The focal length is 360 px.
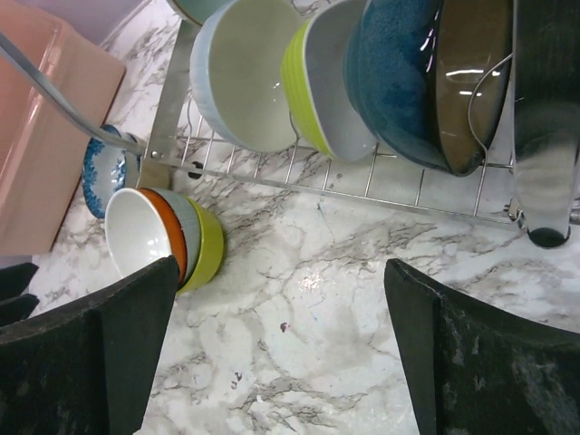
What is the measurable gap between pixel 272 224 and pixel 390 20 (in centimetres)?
24.7

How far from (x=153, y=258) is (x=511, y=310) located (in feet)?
1.13

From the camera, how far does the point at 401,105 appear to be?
168mm

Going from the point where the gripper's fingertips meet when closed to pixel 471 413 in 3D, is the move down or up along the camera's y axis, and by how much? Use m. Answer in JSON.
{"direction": "down", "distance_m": 0.023}

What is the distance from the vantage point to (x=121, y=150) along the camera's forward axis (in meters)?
0.49

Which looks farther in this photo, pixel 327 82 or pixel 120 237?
pixel 120 237

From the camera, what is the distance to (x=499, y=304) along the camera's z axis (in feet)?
0.80

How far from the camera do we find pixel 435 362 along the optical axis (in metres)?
0.10

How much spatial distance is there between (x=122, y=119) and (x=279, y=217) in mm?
404

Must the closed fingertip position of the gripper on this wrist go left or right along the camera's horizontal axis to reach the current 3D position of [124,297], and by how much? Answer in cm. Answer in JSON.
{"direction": "left", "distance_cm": 4.4}

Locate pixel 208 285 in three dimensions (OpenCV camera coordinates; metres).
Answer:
(-0.099, 0.076, 0.418)

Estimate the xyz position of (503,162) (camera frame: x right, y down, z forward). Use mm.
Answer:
(154, -42, 258)

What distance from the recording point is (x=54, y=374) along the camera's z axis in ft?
0.24

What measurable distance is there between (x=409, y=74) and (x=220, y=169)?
31.6cm

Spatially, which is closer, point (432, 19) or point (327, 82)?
point (432, 19)

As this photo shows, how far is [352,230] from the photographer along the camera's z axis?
0.32 meters

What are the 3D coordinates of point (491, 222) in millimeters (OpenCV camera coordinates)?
(144, 2, 255)

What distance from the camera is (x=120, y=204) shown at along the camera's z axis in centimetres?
37.5

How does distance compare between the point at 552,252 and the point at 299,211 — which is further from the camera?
the point at 299,211

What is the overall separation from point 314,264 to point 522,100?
25.0 cm

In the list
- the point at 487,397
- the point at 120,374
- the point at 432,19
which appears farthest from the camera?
the point at 432,19

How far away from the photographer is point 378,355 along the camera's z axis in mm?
288

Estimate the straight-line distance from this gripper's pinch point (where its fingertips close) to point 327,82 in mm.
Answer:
126

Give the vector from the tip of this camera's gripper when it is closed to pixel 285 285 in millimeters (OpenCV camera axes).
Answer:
(-1, 46, 204)

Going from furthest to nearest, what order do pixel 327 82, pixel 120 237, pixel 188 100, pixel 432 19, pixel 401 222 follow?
pixel 188 100 → pixel 120 237 → pixel 401 222 → pixel 327 82 → pixel 432 19

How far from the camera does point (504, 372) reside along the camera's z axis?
2.52 inches

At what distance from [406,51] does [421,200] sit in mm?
157
